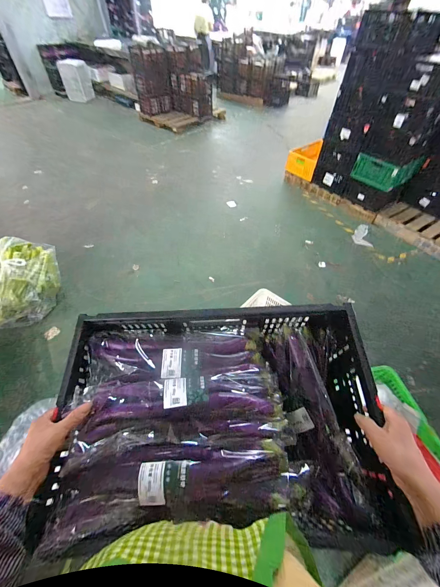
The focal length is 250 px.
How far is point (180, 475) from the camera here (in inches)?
14.98

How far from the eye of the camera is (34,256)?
1.779 metres

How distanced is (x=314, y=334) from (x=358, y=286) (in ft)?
6.225

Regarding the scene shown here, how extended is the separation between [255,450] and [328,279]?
84.54 inches

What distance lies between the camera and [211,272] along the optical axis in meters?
2.332

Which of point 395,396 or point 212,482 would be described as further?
point 395,396

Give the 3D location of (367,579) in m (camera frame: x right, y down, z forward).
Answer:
(0.481, 0.931, 0.806)

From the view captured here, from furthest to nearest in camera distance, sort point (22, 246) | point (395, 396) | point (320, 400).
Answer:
point (22, 246) > point (395, 396) > point (320, 400)

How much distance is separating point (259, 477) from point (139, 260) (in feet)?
7.378

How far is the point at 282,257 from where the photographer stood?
98.94 inches

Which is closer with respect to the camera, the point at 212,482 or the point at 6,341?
the point at 212,482

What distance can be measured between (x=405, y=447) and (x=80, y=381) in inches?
23.35

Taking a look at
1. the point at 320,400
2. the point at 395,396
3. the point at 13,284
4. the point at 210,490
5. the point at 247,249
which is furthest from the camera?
the point at 247,249

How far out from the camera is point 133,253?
2.520m

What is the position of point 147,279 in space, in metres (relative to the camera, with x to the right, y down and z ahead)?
(-0.632, -0.123, 2.169)

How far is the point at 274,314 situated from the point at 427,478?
0.350 metres

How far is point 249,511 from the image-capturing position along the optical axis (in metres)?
0.384

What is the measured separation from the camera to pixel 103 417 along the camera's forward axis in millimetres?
436

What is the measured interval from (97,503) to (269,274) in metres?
2.162

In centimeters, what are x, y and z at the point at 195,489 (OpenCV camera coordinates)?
(-3.9, 30.4, 38.4)

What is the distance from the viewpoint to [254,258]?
256.6 cm

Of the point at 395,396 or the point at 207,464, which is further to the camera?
the point at 395,396

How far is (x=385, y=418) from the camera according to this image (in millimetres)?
421
